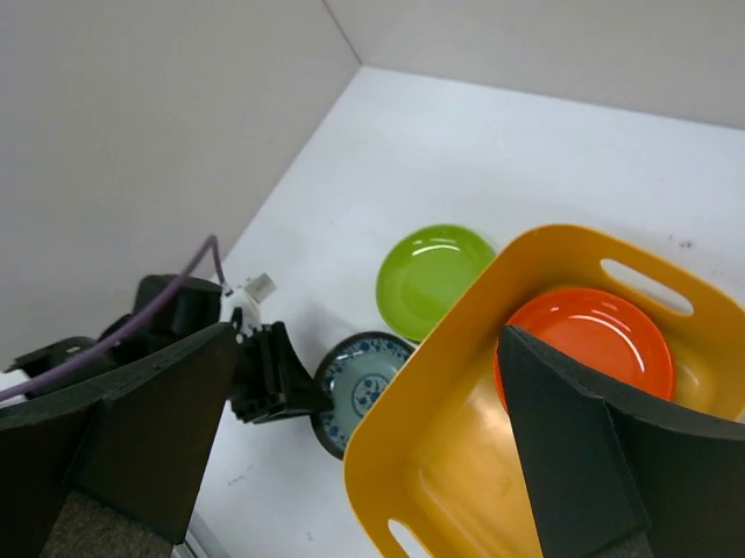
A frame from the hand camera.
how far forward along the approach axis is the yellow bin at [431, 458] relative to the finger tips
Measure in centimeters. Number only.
7.7
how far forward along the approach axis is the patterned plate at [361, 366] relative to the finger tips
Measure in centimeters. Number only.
18.9
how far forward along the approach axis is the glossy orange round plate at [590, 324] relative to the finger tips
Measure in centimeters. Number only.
16.3
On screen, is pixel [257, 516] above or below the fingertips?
below
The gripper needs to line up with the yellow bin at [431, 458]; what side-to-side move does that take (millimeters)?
55 right
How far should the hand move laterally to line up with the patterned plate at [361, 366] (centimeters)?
2.1 left
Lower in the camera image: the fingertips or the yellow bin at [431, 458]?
the yellow bin at [431, 458]
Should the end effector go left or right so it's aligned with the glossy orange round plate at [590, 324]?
right
